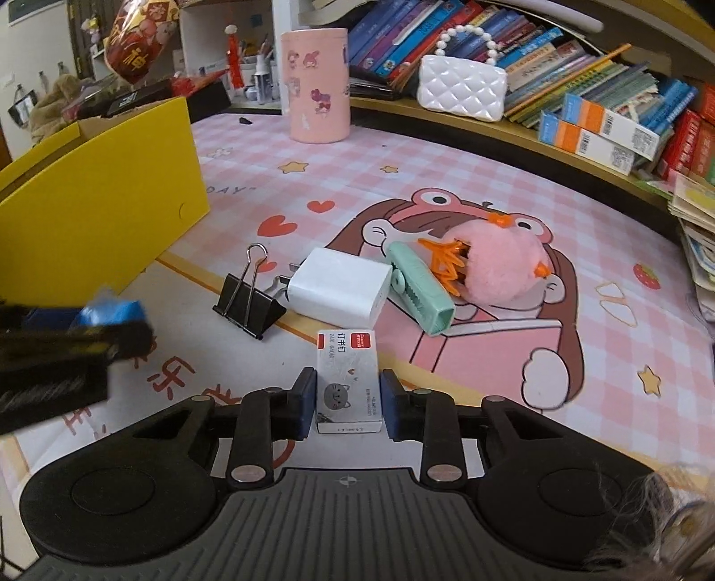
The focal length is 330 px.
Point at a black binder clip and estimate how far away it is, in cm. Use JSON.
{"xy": [251, 309], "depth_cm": 19.1}
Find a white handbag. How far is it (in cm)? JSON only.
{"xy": [455, 85], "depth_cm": 37.2}
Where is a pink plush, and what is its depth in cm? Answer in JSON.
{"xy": [502, 261], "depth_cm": 17.9}
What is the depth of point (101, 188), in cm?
17.8
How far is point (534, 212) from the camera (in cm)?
29.5
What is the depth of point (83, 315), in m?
0.14
